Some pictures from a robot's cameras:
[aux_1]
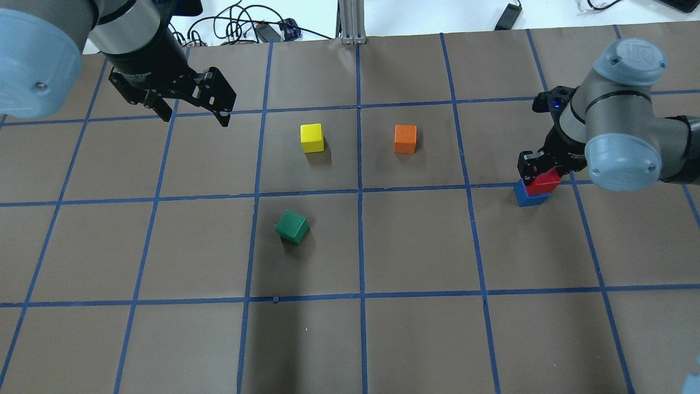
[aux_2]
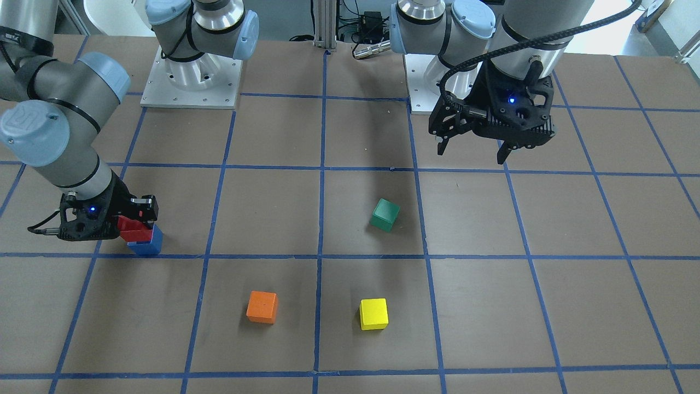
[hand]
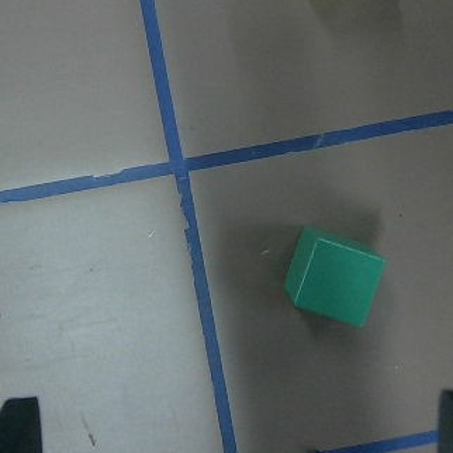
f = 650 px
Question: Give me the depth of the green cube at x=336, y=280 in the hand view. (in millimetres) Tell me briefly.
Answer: About 433 mm.

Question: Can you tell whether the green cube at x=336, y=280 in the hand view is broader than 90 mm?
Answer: no

